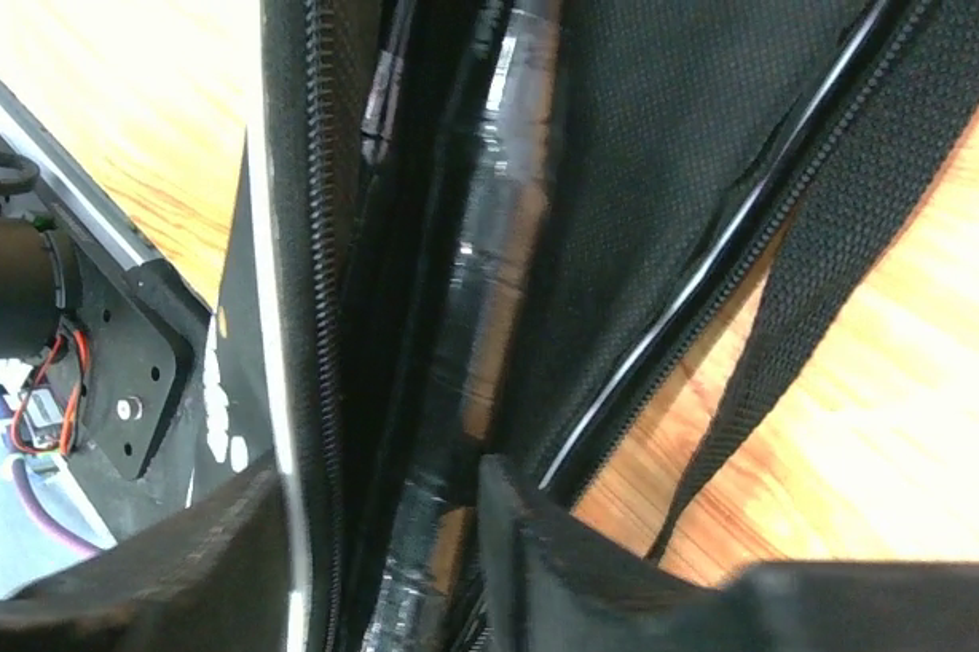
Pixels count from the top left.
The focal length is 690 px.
### If the black strap at (882, 166) were slid straight toward the zipper at (605, 426), would it move left or right across the image?
A. left
B. right
A

### Suppose the image were accidentally flipped horizontally. Would the zipper at (605, 426) then show up to the left or right of the black strap at (882, 166)?
A. left
B. right
B

